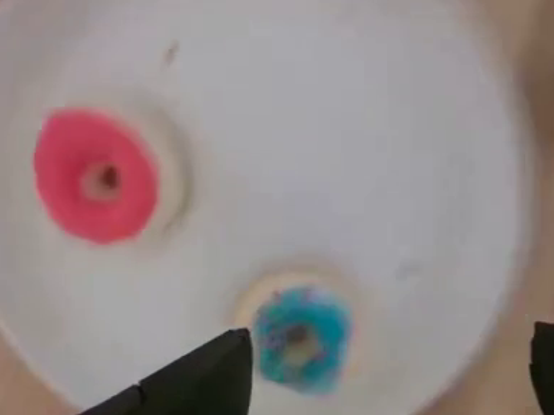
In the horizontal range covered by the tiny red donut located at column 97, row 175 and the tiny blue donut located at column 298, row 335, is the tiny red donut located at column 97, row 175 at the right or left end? left
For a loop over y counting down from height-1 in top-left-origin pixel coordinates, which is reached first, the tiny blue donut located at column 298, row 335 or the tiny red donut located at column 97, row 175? the tiny blue donut
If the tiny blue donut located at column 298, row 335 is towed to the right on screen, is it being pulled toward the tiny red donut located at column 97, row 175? no
